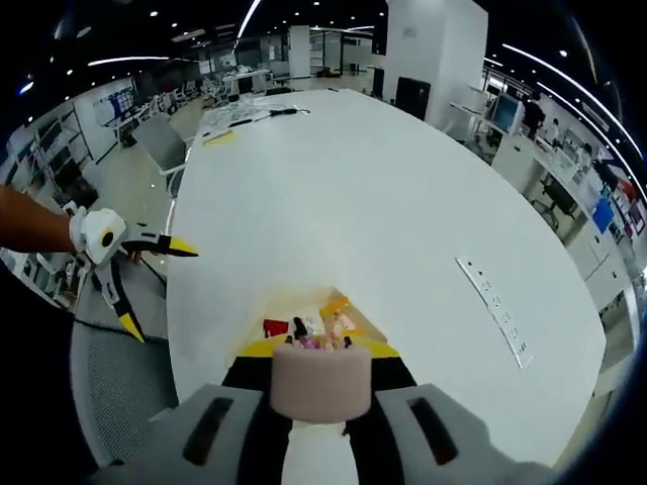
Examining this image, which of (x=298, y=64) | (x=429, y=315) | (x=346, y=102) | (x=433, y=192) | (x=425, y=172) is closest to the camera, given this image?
(x=429, y=315)

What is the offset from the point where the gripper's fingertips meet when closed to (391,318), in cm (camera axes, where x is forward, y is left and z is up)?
(18.9, -10.3, -6.3)

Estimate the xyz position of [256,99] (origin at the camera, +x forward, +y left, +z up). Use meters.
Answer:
(1.208, 0.458, 1.037)

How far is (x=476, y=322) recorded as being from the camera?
11.67 inches

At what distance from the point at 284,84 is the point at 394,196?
18.814ft

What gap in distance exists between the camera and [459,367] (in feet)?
0.83

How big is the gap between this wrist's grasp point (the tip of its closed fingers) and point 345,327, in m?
0.17

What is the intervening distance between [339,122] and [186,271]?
0.85 m

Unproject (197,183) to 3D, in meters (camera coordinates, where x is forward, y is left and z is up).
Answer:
(0.563, 0.382, 0.192)

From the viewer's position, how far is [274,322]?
29.7 cm

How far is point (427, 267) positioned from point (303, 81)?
597.9 centimetres

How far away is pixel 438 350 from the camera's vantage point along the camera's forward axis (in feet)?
0.91

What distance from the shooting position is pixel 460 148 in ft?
2.50

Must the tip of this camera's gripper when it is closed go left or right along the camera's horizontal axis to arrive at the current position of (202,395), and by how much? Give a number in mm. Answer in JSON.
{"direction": "left", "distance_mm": 51}

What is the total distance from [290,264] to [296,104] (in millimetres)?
1127

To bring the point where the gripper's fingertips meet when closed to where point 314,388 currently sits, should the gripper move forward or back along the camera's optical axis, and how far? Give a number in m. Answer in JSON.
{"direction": "back", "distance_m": 0.076}

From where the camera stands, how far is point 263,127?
82.4 centimetres

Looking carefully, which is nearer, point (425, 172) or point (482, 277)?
point (482, 277)

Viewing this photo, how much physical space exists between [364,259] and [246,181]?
1.279 ft

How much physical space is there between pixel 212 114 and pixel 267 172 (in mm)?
1014

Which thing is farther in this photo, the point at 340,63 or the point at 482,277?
the point at 340,63

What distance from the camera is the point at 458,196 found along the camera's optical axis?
20.51 inches

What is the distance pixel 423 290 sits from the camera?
0.34m

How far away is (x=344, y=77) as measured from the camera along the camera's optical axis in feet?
15.37

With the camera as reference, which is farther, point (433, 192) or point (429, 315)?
point (433, 192)

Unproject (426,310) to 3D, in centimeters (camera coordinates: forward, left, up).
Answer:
(32.2, -18.0, -11.2)

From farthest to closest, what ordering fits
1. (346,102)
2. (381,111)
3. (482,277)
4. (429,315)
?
(346,102)
(381,111)
(482,277)
(429,315)
